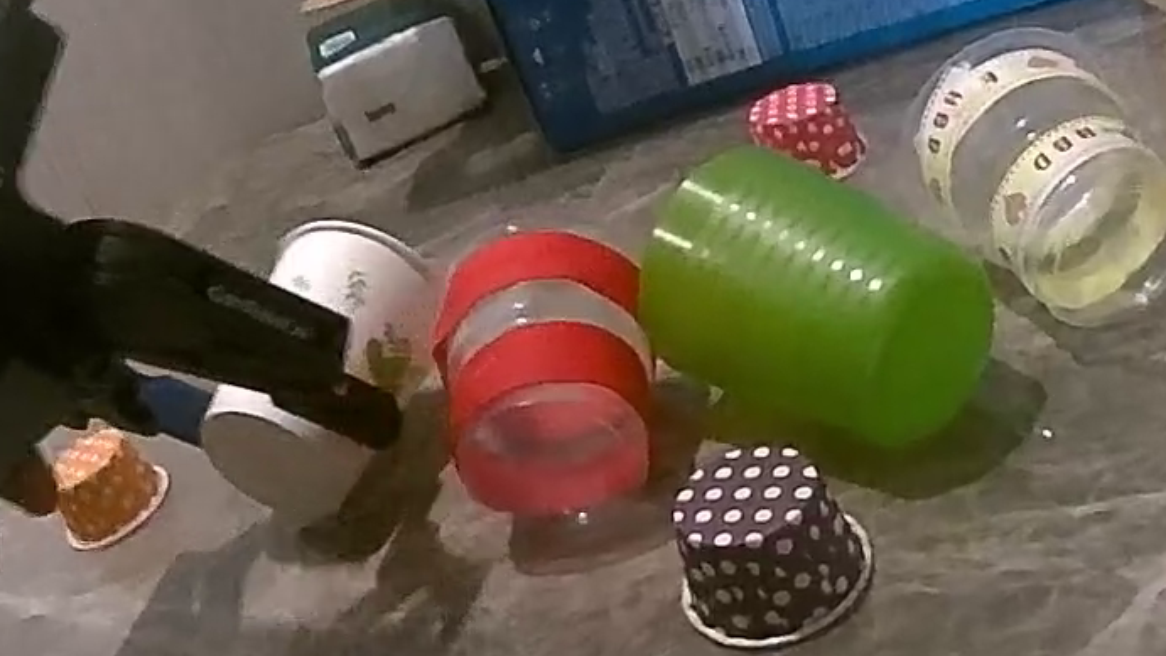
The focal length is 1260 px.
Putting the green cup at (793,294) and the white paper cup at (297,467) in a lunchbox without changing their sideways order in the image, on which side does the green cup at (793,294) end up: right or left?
Right.

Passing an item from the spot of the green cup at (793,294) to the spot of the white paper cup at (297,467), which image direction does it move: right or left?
Left.

